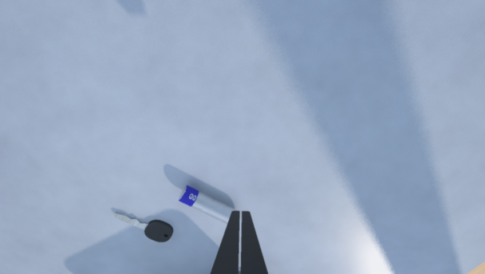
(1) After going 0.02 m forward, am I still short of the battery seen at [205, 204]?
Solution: Yes.
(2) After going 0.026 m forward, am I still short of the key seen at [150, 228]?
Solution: Yes.
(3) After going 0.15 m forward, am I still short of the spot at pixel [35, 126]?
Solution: No.
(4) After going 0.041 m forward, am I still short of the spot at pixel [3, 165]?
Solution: Yes.
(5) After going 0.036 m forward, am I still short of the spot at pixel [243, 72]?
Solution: Yes.
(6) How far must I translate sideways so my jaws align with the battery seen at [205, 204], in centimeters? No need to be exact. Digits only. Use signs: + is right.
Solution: -3
